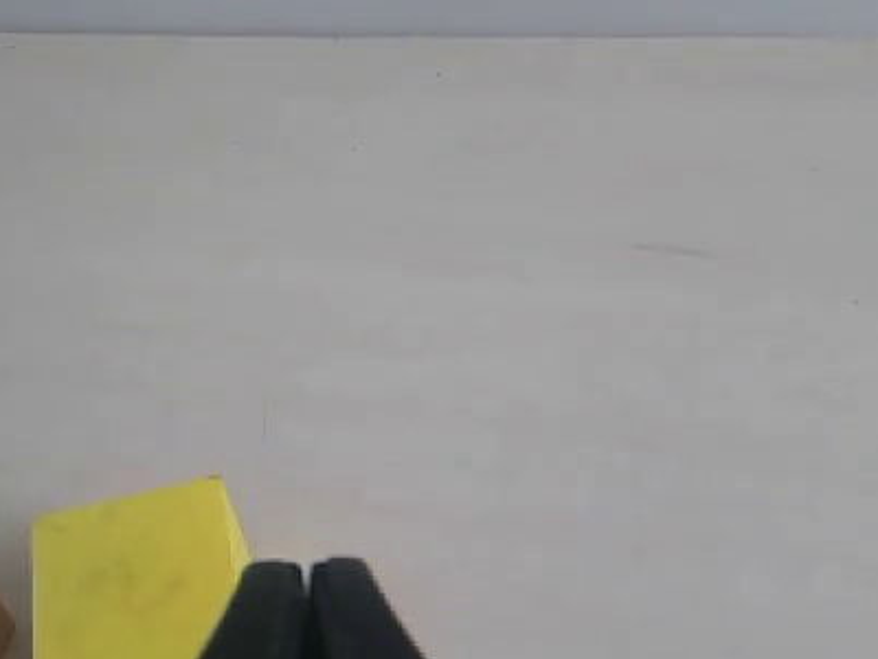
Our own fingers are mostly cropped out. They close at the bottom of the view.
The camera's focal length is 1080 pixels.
the yellow cube at (137, 574) distance (gripper tips) - 20.1 centimetres
